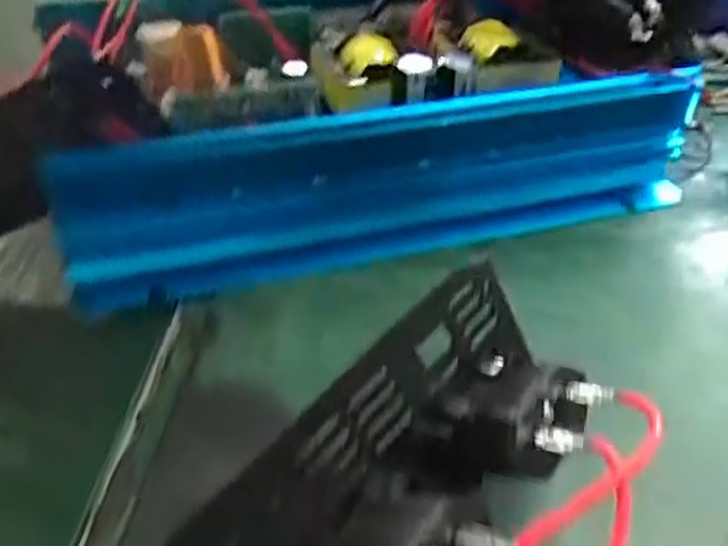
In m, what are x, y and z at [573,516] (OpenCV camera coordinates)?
(0.045, 0.052, 0.163)

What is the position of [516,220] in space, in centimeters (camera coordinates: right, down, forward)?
(6.7, -2.3, 33.1)

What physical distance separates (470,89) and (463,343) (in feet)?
0.40

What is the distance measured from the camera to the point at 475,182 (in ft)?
1.02

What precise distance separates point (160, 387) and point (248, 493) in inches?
3.51

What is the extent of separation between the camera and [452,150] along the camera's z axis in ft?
0.96

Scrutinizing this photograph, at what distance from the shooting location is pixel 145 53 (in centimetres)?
33.4

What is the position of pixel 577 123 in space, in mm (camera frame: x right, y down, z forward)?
(86, -61, 307)

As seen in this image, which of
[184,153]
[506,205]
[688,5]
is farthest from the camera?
[688,5]

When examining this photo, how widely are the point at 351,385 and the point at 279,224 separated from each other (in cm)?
10.9

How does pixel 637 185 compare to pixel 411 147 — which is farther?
pixel 637 185

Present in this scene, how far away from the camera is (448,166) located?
299 millimetres

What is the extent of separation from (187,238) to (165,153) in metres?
0.04

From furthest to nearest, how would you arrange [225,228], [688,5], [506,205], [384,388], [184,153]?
[688,5] → [506,205] → [225,228] → [184,153] → [384,388]

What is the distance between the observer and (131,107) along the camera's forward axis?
0.25 m

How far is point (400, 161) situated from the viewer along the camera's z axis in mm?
292

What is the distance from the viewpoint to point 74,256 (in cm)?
27.2

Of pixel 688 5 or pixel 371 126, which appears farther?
pixel 688 5

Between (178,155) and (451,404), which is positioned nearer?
(451,404)

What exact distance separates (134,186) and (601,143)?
19.0cm

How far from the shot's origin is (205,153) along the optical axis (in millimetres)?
261

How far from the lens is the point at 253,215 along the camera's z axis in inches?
11.30

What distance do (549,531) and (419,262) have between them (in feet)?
0.51
